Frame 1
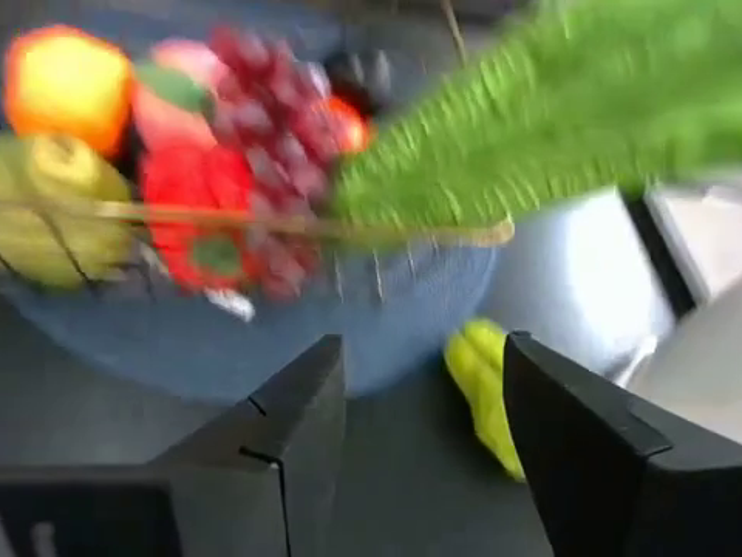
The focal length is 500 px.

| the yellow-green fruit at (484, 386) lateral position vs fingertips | right: 4.7 cm |
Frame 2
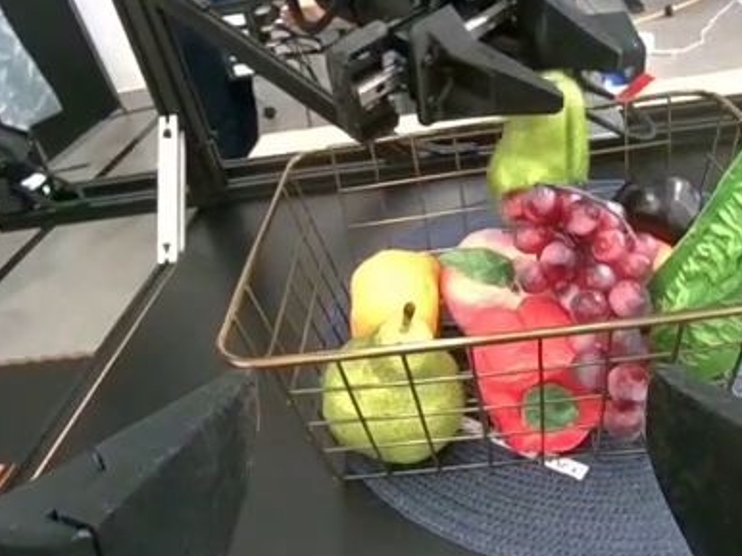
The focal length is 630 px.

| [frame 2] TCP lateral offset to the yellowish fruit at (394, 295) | left: 1.5 cm |
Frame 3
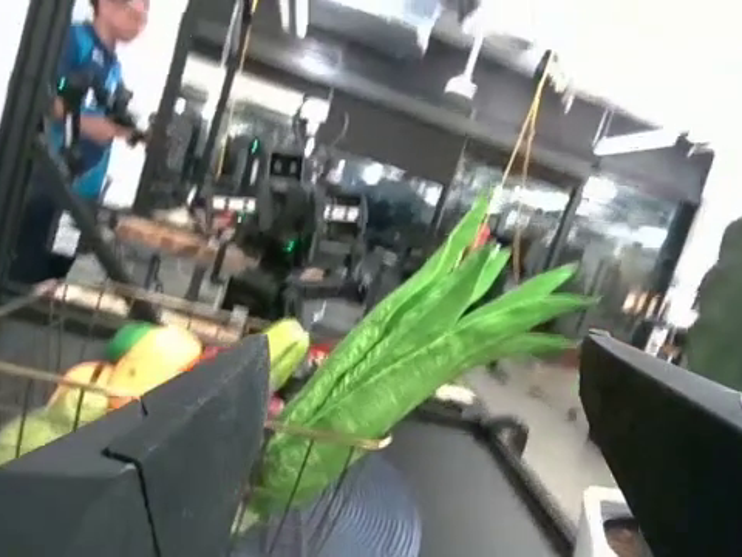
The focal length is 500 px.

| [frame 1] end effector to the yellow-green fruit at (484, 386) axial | 15.6 cm |
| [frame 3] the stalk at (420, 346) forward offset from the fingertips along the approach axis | 18.0 cm |
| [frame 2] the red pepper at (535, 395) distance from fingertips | 21.6 cm |
